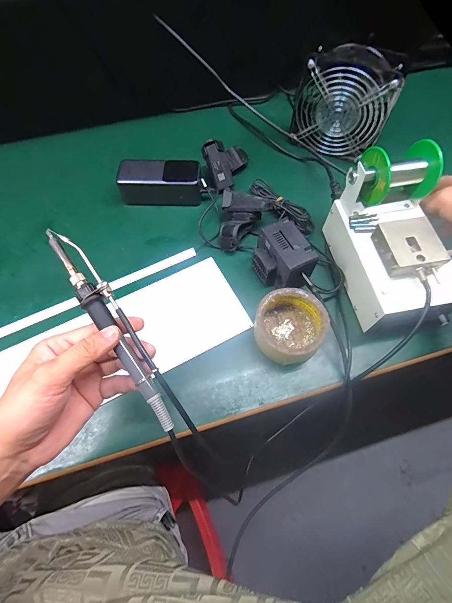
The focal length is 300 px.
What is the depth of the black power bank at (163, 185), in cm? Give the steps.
Edges: (116, 183), (201, 184)
Real size ≈ 14.1 cm
Apparent size = √((201 − 116)² + (184 − 183)²) = 85 px
Depth = focal length × real size ÷ apparent size = 300 × 14.1 ÷ 85 = 49.8 cm
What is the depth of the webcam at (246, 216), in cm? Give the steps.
Edges: (228, 189), (228, 252)
Real size ≈ 9.8 cm
Apparent size = 252 − 189 = 63 px
Depth = focal length × real size ÷ apparent size = 300 × 9.8 ÷ 63 = 46.7 cm
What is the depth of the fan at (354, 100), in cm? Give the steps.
Edges: (366, 46), (322, 154)
Real size ≈ 19.4 cm
Apparent size = √((366 − 322)² + (154 − 46)²) = 117 px
Depth = focal length × real size ÷ apparent size = 300 × 19.4 ÷ 117 = 49.7 cm
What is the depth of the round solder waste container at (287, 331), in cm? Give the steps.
Edges: (291, 288), (291, 365)
Real size ≈ 10.1 cm
Apparent size = 365 − 288 = 77 px
Depth = focal length × real size ÷ apparent size = 300 × 10.1 ÷ 77 = 39.4 cm
